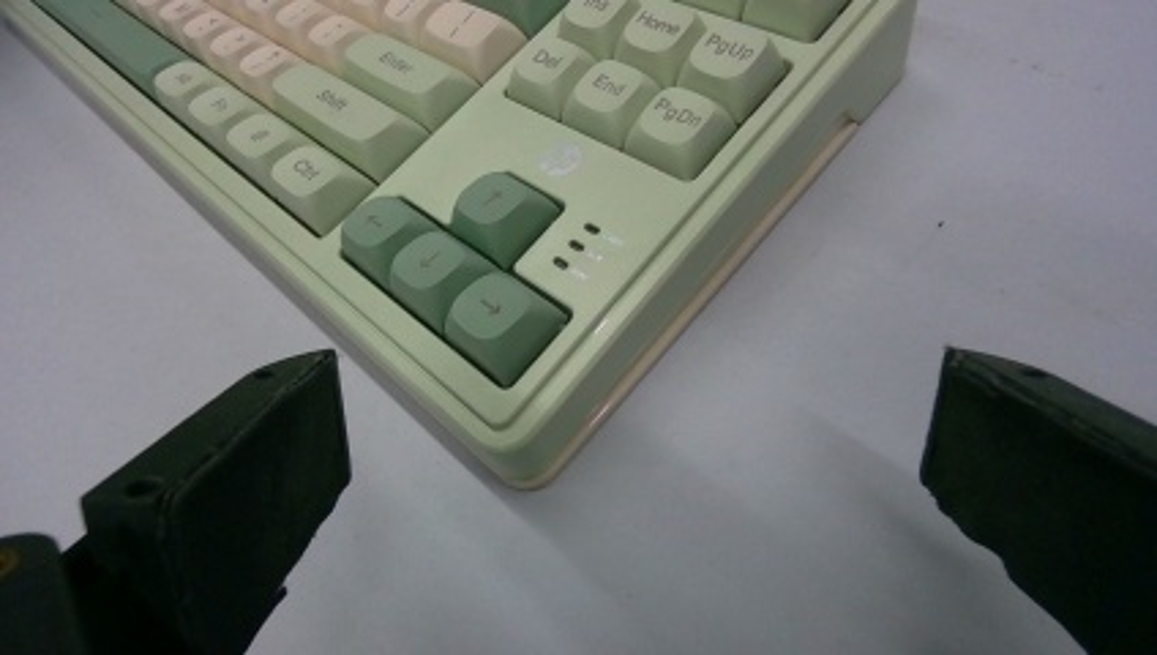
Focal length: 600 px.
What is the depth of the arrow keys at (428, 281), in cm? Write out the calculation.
True size ≈ 1.7 cm
Endpoints: (406, 307), (462, 243)
Size in the image = √((462 - 406)² + (307 - 243)²) = 85 px
Distance from the camera = focal length × true size / size in the image = 600 × 1.7 / 85 = 12.0 cm
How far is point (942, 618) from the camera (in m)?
0.099
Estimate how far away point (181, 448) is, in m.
0.063
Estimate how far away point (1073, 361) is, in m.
0.116
